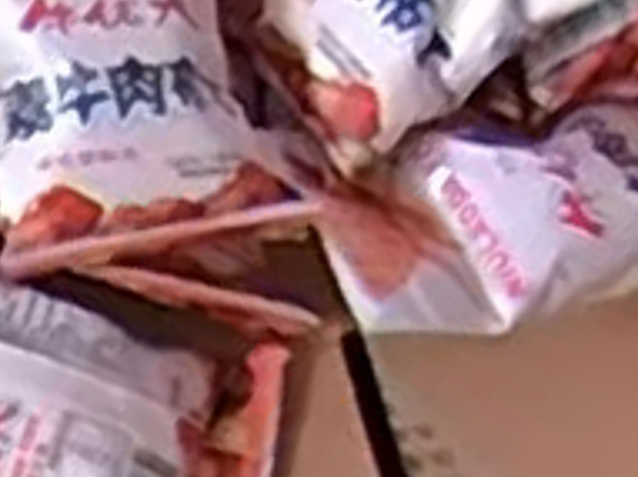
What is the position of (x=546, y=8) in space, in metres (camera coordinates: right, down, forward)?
(0.057, -0.058, 0.507)

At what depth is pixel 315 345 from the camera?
1.689ft

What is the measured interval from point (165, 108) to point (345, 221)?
5.3 cm

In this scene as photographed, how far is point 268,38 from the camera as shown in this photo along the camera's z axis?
519 millimetres

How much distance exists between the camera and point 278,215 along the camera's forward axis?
1.547ft

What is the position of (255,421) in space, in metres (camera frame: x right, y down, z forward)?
(-0.016, 0.046, 0.502)

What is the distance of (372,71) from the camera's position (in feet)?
1.650

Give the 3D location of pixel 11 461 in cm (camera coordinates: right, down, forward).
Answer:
(-7.2, 5.2, 46.3)

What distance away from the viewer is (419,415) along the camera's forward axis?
1.694ft

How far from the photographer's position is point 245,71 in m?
0.530

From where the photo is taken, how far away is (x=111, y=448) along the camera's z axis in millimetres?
470

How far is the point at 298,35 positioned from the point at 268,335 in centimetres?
7.8

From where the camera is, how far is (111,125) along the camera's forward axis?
465mm

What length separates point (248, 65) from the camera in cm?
52.8
